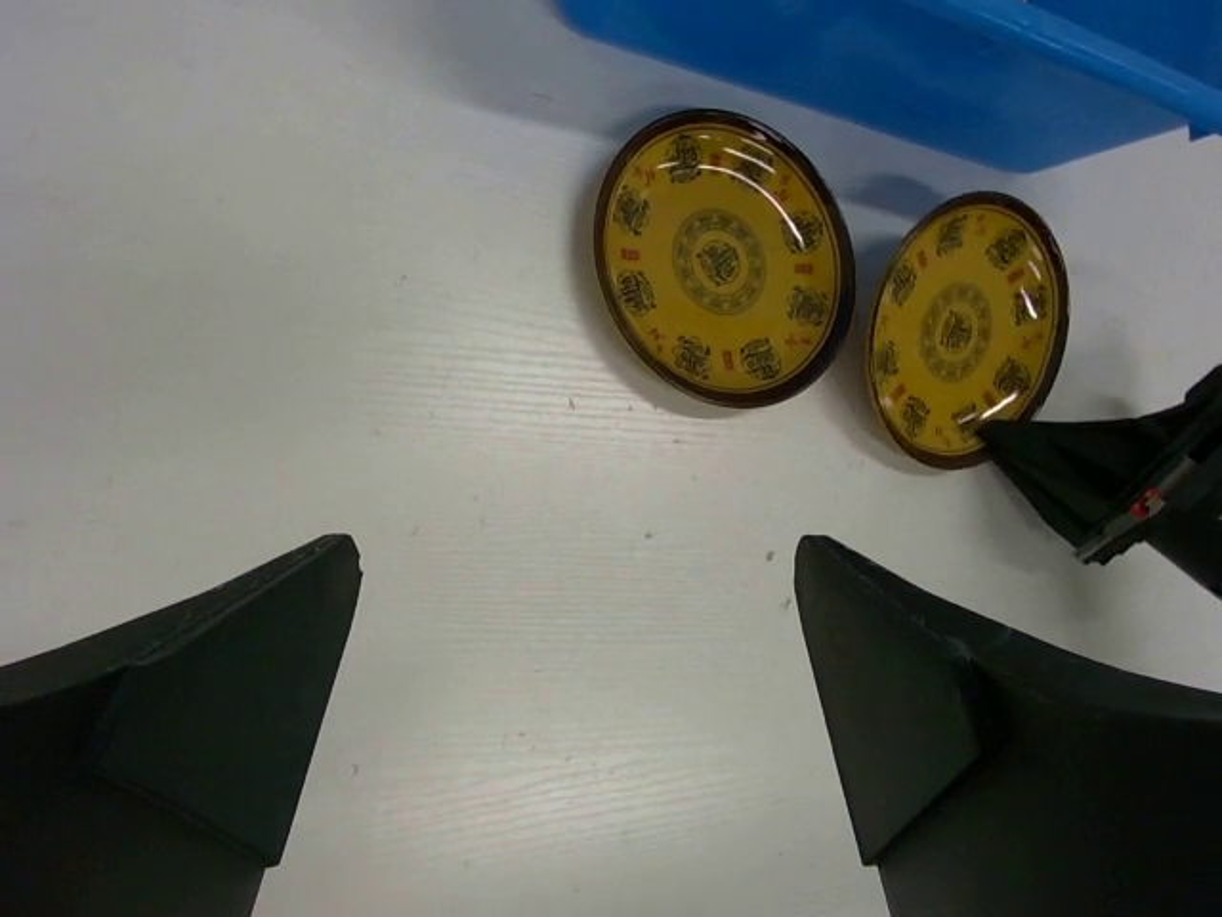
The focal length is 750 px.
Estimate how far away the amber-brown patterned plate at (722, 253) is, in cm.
38.7
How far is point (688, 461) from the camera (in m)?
0.371
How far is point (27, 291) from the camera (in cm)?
27.2
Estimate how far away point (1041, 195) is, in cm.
48.6
